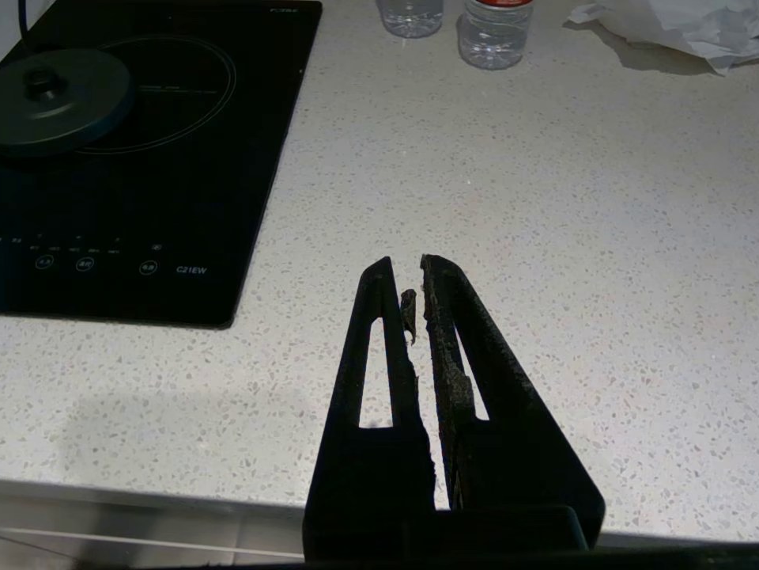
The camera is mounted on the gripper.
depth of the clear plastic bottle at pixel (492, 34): 45.0 centimeters
